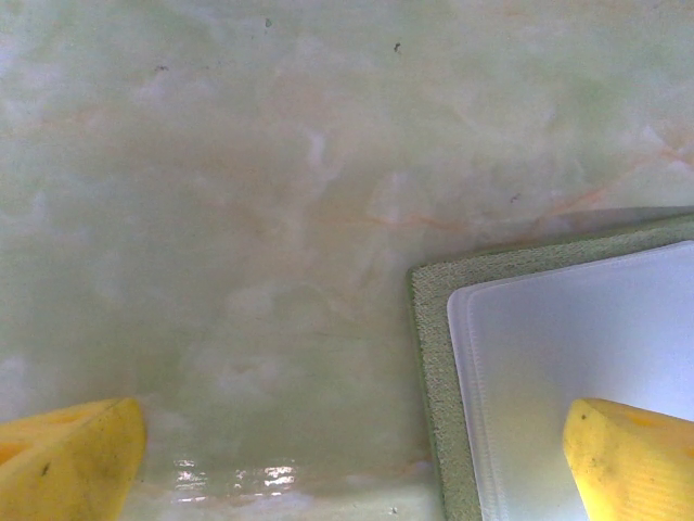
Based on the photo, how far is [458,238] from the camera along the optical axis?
9.9 centimetres

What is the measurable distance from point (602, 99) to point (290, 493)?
119mm

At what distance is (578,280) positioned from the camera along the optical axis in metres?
0.10

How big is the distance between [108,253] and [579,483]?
113mm

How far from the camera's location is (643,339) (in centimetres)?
10.6

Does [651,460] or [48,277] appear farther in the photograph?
[48,277]

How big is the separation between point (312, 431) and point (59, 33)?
3.98 inches

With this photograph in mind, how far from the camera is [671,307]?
0.349 feet

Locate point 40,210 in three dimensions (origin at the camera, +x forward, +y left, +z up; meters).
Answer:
(0.089, 0.064, 0.011)

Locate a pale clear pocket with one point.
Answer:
(575,337)

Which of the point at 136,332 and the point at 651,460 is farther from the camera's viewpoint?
the point at 136,332

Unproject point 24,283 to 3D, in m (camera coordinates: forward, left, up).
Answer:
(0.089, 0.068, -0.005)

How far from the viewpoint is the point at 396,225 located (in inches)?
3.83

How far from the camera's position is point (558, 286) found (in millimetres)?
103

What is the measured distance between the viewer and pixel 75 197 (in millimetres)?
89

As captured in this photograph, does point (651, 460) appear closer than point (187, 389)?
Yes

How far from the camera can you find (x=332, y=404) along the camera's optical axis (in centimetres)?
9.9

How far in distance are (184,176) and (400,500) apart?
0.09 m
